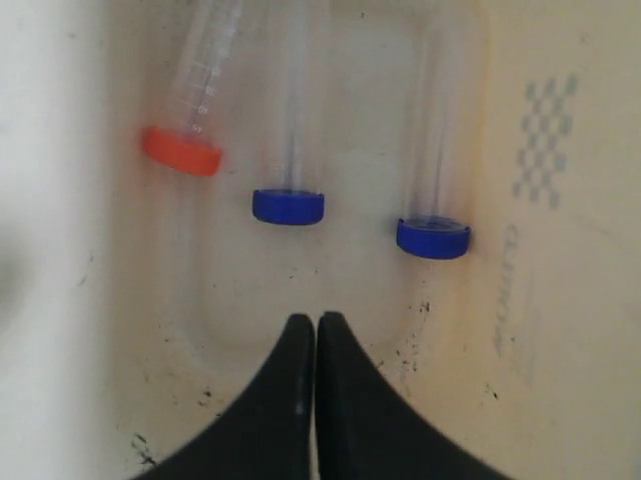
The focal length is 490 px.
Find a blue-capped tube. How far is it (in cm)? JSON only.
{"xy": [287, 205], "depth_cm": 22.1}
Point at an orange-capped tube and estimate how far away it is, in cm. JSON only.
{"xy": [181, 150], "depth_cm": 21.9}
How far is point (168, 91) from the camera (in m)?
0.241
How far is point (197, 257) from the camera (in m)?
0.258
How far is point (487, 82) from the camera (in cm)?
23.1
